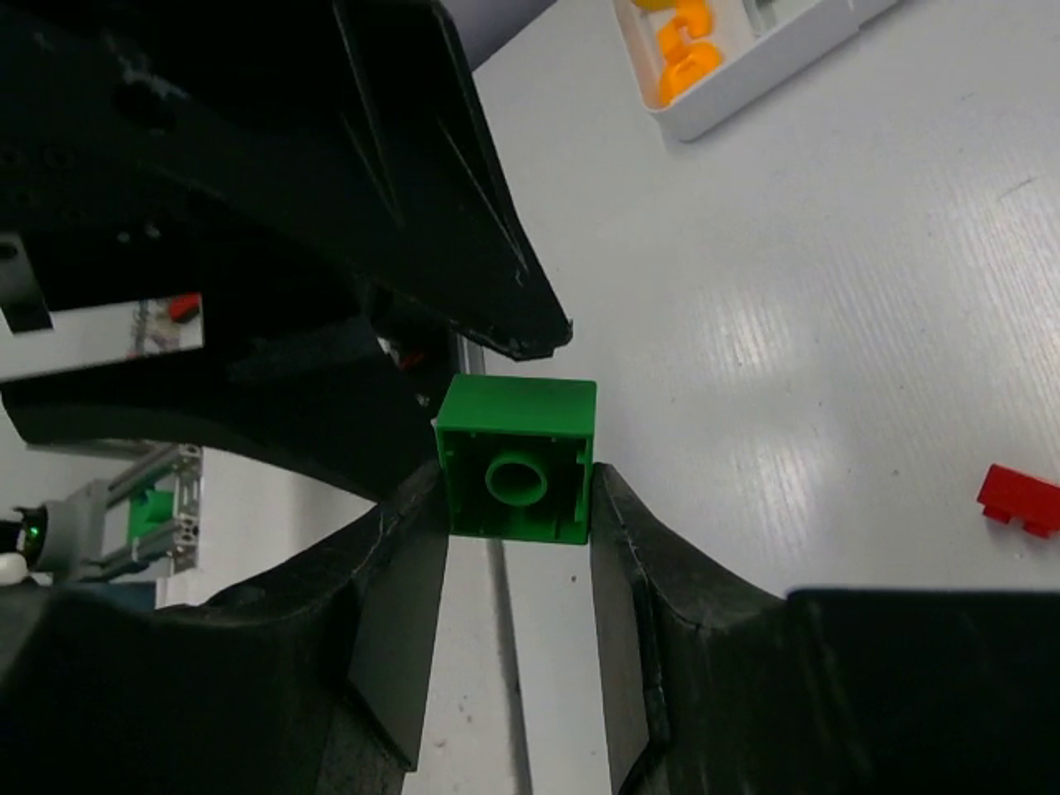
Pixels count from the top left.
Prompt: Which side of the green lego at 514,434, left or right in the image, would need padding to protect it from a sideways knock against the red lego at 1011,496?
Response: right

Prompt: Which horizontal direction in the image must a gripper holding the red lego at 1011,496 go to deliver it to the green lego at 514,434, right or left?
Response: left

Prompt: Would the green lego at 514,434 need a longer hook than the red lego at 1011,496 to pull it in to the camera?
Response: no

